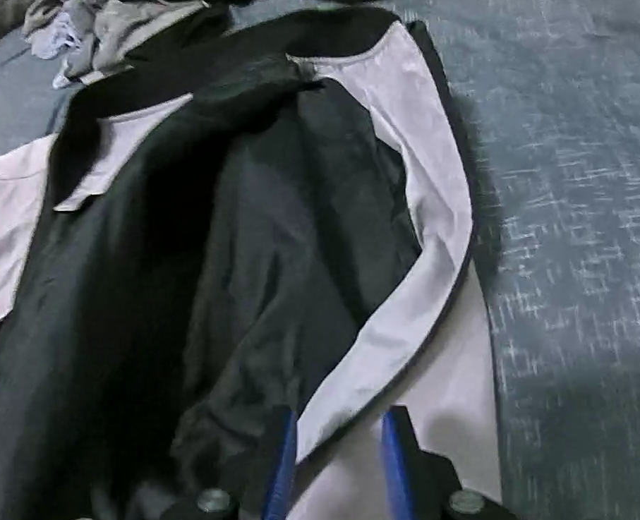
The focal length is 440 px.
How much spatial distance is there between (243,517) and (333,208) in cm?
16.5

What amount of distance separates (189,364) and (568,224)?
18.8cm

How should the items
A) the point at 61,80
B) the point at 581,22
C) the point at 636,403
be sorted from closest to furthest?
the point at 636,403 < the point at 581,22 < the point at 61,80

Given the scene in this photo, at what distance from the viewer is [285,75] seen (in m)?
0.240

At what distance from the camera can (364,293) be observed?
0.644ft

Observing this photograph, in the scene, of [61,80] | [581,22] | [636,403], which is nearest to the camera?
[636,403]

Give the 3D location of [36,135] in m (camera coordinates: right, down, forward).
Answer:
(-0.292, -0.137, 0.368)

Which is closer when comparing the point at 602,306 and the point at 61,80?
the point at 602,306

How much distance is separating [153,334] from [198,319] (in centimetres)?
2.1

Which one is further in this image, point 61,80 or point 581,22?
point 61,80

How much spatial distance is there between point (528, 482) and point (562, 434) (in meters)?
0.025

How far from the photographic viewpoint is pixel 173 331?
0.582 feet

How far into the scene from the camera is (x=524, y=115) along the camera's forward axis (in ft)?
0.732

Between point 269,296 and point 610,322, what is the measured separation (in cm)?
15.1

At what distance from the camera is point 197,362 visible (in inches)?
6.98

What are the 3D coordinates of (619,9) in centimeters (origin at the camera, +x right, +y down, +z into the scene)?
(23.2, -21.0, 24.2)

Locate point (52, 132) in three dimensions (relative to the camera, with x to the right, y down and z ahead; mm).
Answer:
(-264, -134, 360)

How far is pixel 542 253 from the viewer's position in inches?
7.30

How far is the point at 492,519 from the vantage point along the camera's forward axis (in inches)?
2.46

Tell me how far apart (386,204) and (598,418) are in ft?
0.472

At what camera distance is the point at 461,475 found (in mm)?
153

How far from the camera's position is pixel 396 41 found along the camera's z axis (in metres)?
0.227

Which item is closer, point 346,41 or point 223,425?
point 223,425
